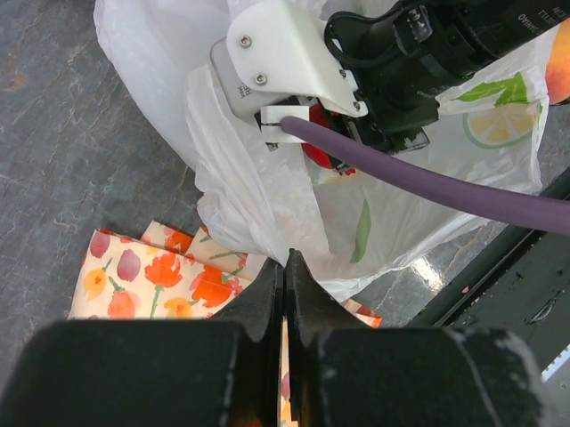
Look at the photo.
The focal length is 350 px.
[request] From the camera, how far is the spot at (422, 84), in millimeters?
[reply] Maybe 187 millimeters.
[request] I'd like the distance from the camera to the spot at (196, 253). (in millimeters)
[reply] Around 319 millimeters.
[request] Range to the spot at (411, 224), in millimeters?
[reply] 281 millimeters.
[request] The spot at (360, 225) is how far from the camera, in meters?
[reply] About 0.306 meters.
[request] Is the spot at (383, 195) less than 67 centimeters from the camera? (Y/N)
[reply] Y.
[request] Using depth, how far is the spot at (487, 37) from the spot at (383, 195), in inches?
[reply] Roughly 6.5 inches in a straight line.
